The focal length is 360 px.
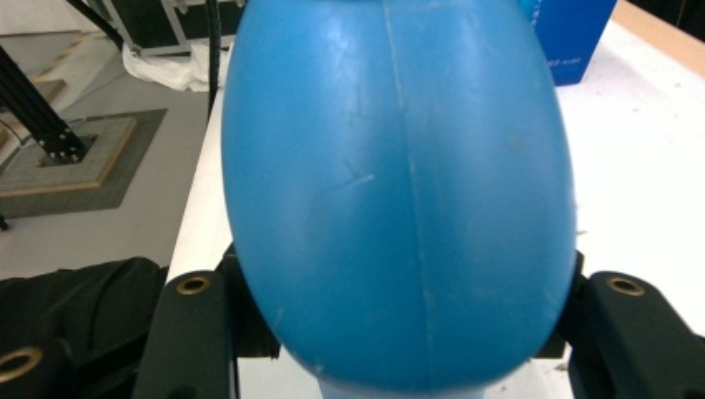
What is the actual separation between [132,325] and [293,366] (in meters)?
0.242

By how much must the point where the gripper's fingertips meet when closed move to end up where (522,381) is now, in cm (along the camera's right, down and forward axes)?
(8.0, 8.9, 7.5)

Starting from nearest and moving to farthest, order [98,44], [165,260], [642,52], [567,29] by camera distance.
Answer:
[567,29], [642,52], [165,260], [98,44]

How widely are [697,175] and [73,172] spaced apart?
1.714 m

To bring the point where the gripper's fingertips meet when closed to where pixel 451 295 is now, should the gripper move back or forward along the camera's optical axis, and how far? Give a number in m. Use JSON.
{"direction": "back", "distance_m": 0.058}

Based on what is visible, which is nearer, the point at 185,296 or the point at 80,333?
the point at 185,296

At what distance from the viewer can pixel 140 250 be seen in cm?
112.8

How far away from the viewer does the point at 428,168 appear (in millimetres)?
50

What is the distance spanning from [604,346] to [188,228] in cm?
27.6

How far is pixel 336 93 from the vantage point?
0.050m

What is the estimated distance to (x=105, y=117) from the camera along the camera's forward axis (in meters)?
1.648

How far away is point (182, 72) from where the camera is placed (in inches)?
70.12

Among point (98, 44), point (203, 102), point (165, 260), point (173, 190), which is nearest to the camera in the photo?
point (165, 260)

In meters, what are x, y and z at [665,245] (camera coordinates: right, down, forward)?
(0.206, 0.030, 0.235)

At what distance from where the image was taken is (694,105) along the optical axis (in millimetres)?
333

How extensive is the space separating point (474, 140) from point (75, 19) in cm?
324.5

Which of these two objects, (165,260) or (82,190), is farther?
(82,190)

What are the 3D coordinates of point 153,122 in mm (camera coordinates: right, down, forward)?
(-881, -342, 1601)

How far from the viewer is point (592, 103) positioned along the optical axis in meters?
0.345

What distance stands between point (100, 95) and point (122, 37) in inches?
14.54

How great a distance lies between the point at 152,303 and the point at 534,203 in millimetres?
412

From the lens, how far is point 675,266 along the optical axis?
224 millimetres

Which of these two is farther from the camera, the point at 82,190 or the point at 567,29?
the point at 82,190

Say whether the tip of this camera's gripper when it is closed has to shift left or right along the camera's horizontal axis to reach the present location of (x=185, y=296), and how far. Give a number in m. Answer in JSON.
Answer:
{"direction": "left", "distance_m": 0.041}

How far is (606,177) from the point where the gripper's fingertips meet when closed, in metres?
0.254

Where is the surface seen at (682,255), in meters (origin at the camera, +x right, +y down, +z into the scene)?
(0.211, 0.036, 0.229)

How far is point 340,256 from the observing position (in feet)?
0.175
